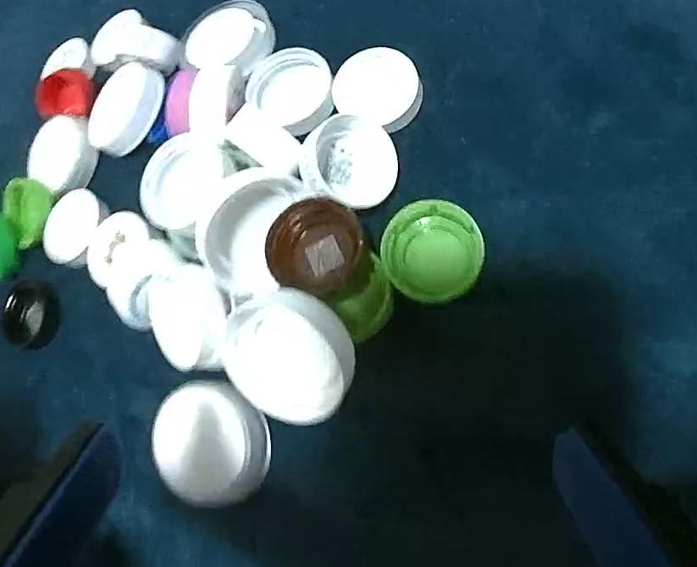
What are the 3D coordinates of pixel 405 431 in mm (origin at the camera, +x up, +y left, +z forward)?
(-44, -17, 150)

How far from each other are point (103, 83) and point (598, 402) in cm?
23.7

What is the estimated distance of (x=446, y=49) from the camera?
0.172 metres

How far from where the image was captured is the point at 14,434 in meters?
0.190

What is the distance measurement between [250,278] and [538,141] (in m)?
0.101

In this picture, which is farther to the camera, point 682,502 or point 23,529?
point 682,502

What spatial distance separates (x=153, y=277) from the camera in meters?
0.160

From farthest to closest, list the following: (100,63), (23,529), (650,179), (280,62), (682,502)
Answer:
(100,63), (280,62), (650,179), (682,502), (23,529)

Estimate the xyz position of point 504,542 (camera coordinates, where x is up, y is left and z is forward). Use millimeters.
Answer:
(-75, -46, 135)

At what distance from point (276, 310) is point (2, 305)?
0.134 m

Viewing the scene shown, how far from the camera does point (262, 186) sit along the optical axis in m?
0.150

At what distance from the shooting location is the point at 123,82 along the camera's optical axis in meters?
0.191

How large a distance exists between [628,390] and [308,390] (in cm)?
9.2

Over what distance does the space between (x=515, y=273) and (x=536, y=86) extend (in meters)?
0.065

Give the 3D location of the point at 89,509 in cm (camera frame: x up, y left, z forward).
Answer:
(-4.5, 5.1, 8.8)

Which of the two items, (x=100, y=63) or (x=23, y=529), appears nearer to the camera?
(x=23, y=529)

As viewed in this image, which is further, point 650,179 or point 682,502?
point 650,179

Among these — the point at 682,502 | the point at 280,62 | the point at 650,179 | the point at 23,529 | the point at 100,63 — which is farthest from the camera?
the point at 100,63

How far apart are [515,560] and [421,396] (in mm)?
58

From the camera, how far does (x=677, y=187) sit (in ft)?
0.463

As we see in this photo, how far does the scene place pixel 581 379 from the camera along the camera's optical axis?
139 millimetres

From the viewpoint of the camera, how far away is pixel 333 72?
0.182 meters

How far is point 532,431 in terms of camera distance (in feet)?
0.459
